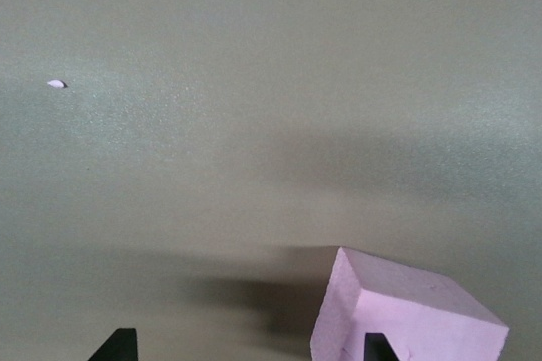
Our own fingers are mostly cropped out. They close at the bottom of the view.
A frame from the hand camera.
the pink block lateral side vs the fingertips: Right.
